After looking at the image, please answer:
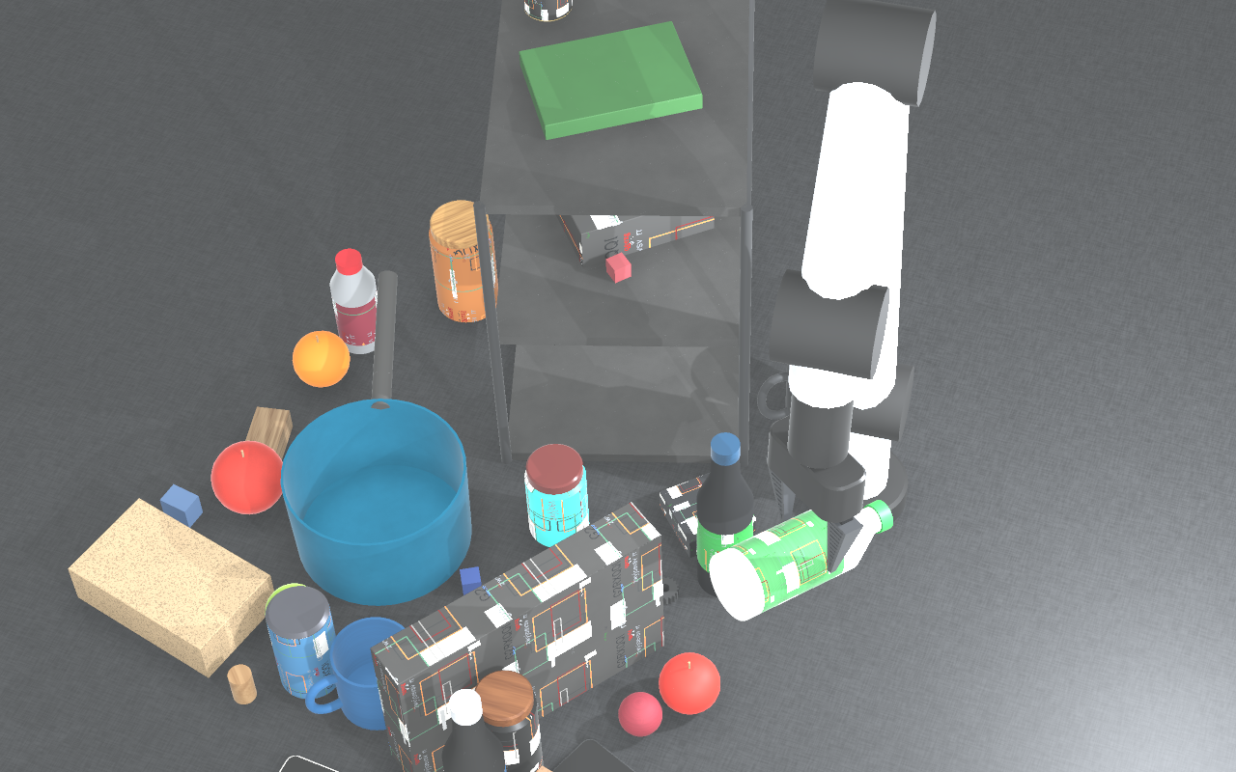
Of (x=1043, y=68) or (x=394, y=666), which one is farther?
(x=1043, y=68)

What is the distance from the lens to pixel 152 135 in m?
3.092

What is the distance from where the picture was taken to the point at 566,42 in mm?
2534

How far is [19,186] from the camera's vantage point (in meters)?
3.039

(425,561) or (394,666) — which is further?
(425,561)

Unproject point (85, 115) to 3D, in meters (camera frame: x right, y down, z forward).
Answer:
(-0.691, -0.351, 3.120)

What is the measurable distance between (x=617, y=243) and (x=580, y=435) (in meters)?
0.245

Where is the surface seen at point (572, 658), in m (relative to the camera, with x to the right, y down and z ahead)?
(-0.047, 0.280, 2.469)

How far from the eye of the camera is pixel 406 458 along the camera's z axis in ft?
8.915

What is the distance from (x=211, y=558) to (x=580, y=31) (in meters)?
0.691

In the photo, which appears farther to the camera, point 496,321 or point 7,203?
point 7,203

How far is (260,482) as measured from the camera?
2.644 m

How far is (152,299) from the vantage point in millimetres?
2909

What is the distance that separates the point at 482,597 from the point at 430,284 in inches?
25.24

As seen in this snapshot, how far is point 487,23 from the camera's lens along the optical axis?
10.528ft

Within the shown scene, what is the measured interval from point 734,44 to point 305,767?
880 mm

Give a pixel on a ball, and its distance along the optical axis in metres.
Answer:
[640, 714], 2.462 metres

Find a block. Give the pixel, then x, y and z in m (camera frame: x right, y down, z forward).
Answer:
[182, 505], at (-0.484, 0.132, 2.668)

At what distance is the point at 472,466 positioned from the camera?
8.954 ft
